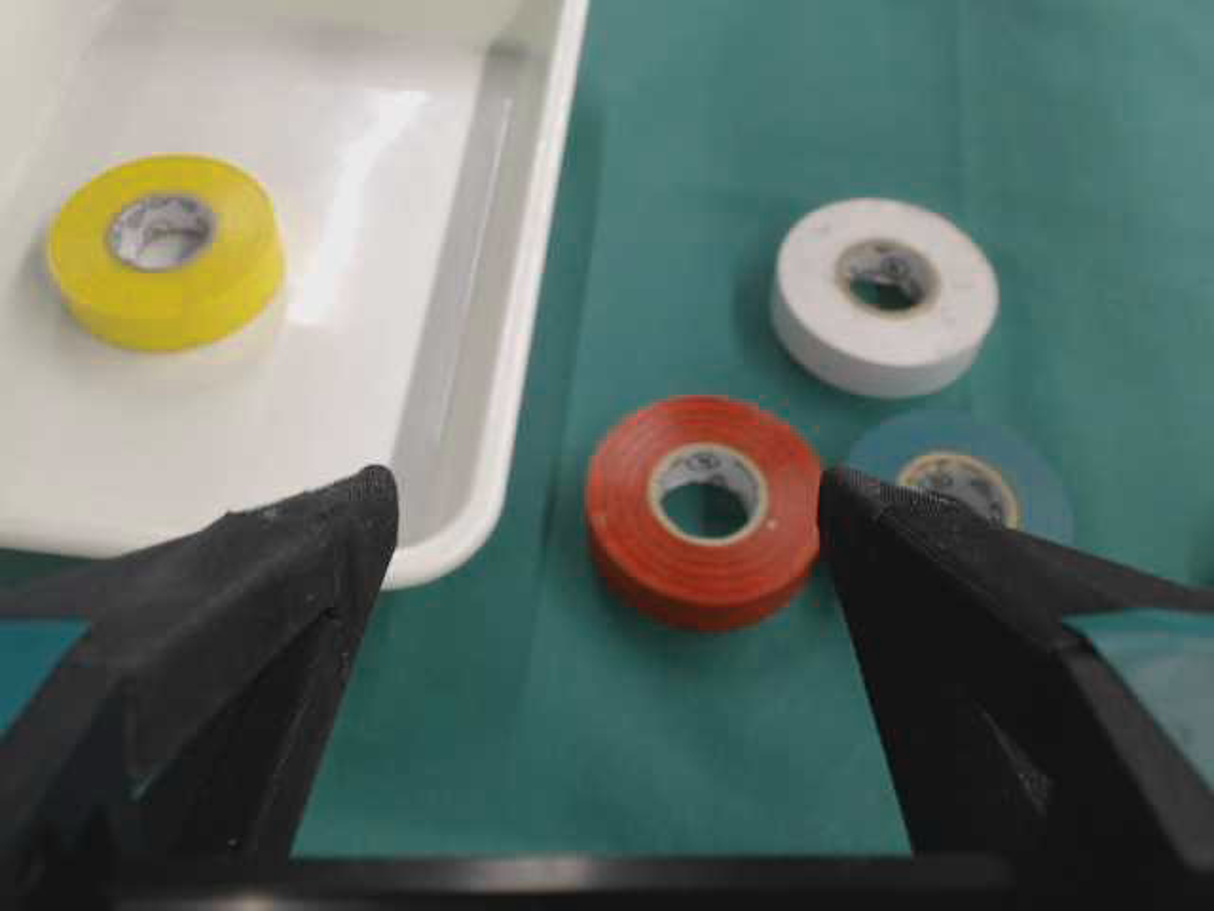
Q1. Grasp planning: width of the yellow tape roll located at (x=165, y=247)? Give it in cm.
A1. Approximately 7.2 centimetres

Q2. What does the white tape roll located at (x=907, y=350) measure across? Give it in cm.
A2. Approximately 7.5 centimetres

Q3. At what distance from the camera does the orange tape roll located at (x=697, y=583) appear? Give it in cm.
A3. Approximately 34.6 centimetres

